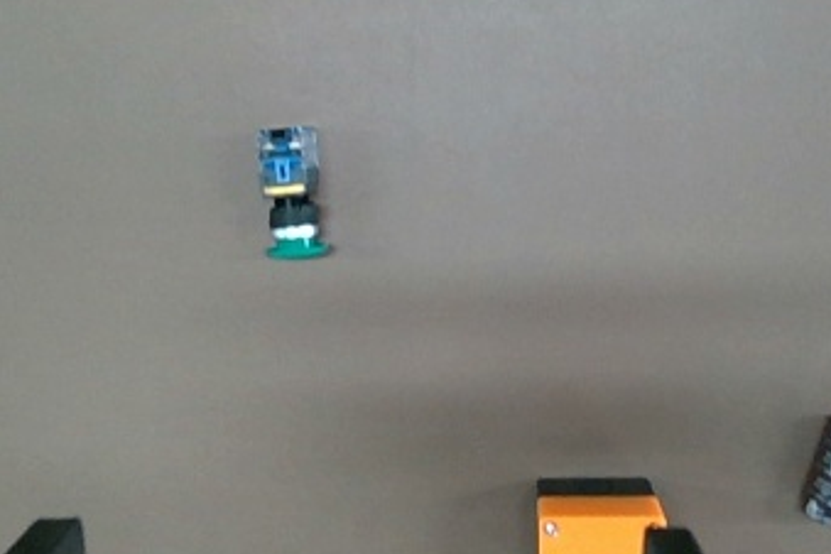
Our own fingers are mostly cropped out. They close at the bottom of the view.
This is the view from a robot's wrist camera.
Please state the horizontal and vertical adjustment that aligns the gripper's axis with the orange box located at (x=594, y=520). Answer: The sideways and vertical offset from the gripper's axis to the orange box located at (x=594, y=520) is 10.4cm right and 16.2cm down.
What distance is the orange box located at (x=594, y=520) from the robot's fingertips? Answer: The orange box is located 40.4cm from the end effector's fingertips.
